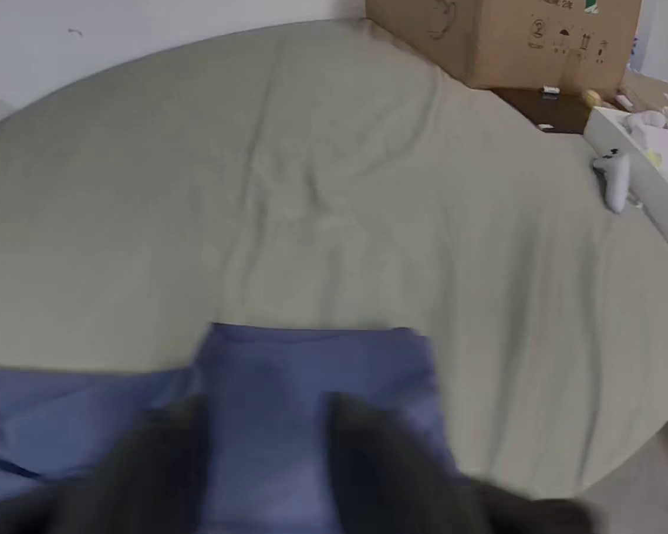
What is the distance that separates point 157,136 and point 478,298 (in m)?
0.49

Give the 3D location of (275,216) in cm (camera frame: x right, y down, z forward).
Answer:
(-6.0, -5.3, 33.8)

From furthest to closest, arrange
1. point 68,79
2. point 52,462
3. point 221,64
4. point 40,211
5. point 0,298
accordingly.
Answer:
point 68,79, point 221,64, point 40,211, point 0,298, point 52,462

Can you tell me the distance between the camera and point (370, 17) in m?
0.87

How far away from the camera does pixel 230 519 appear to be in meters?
0.17

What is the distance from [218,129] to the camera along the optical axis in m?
0.45

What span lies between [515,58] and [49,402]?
0.86 metres

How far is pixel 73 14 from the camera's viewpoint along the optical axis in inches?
22.81

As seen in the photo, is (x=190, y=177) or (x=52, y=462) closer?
(x=52, y=462)

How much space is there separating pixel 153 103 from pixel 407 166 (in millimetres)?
494

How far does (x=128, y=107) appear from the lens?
533mm

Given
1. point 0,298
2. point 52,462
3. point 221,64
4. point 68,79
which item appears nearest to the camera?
point 52,462

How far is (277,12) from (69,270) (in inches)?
37.52

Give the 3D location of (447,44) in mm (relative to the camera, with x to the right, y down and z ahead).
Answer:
(257, -448, 573)

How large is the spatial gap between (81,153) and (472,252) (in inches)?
24.00

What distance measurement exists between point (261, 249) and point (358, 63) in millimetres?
506

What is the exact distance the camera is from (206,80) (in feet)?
1.89

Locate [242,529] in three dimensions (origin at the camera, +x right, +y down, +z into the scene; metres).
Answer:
(-0.049, 0.168, 0.165)

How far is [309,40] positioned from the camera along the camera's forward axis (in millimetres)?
708

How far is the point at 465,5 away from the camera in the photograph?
0.47 meters

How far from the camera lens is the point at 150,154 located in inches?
16.42

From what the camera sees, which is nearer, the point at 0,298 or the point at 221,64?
the point at 0,298

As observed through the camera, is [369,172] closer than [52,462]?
No
